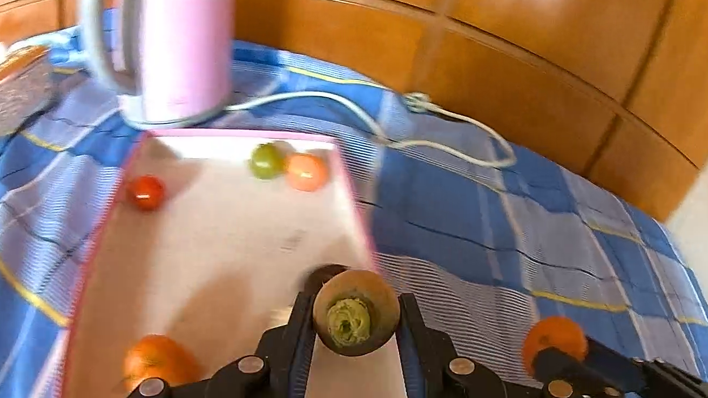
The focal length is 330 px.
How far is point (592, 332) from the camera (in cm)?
26.2
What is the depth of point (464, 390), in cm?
7.1
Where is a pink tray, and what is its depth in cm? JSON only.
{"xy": [227, 238], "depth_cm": 23.9}
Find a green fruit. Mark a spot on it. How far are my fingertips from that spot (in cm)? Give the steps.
Where the fingertips would meet: pixel (353, 301), depth ~ 13.1 cm
Green fruit: pixel (267, 161), depth ~ 28.2 cm
Ahead = object depth - fingertip depth = 28.2 - 13.1 = 15.1 cm
Right of the fingertips ~ -7.6 cm
Down from the fingertips ~ -8.1 cm
Total distance = sqrt(ahead**2 + right**2 + down**2) = sqrt(15.1**2 + (-7.6)**2 + (-8.1)**2) = 18.7 cm
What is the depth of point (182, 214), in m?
0.242
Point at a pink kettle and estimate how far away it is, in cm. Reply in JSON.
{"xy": [168, 17], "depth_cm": 24.1}
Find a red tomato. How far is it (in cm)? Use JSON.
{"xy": [145, 192], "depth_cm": 22.5}
